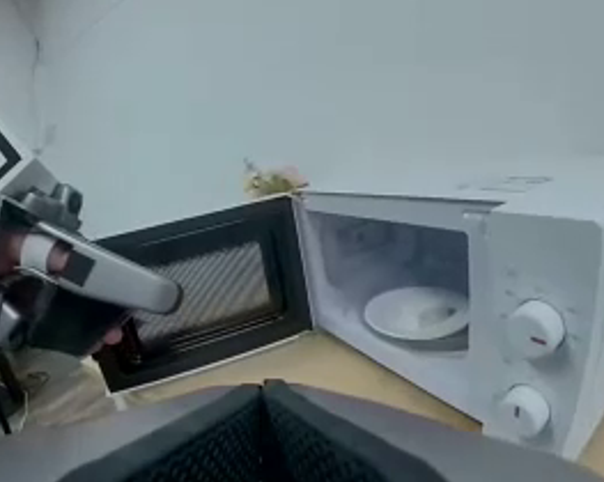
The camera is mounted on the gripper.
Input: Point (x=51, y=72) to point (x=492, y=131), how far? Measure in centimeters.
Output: Roughly 277.2cm.
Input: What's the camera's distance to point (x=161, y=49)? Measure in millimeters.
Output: Roughly 1469mm.
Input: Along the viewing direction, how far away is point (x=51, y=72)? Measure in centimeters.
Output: Roughly 198.4cm.
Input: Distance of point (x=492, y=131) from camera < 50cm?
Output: No.
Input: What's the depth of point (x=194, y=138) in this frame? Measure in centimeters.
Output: Roughly 152.1cm.
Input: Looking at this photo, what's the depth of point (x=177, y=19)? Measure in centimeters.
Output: Roughly 137.7cm.
